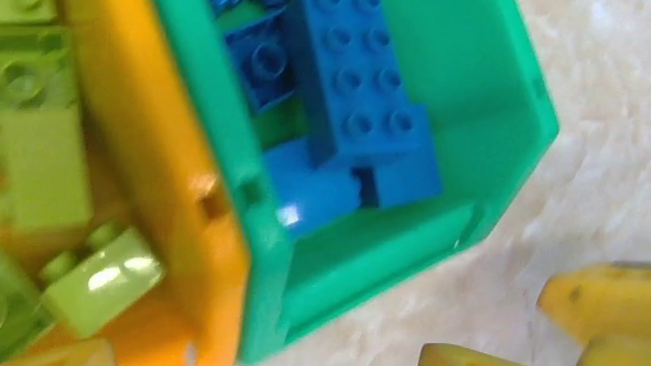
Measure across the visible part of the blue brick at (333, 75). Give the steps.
True size ~ 3.6 cm
Edges: (296, 84), (396, 61)
Apparent size = sqrt((396 - 296)**2 + (84 - 61)**2) = 103 px
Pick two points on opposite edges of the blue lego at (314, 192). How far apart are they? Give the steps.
True size ~ 3.2 cm
Edges: (291, 141), (329, 223)
Apparent size = sqrt((329 - 291)**2 + (223 - 141)**2) = 90 px
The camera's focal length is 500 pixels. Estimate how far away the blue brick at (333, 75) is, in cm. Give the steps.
Depth = focal length * true size / apparent size = 500 * 3.6 / 103 = 17.5 cm
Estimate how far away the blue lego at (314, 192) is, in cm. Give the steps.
Depth = focal length * true size / apparent size = 500 * 3.2 / 90 = 17.8 cm
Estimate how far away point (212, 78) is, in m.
0.12
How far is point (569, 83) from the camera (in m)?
0.29
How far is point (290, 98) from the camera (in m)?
0.20
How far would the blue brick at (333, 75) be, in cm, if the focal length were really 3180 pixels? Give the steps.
Depth = focal length * true size / apparent size = 3180 * 3.6 / 103 = 111.1 cm
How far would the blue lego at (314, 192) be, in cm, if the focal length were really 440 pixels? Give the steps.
Depth = focal length * true size / apparent size = 440 * 3.2 / 90 = 15.6 cm
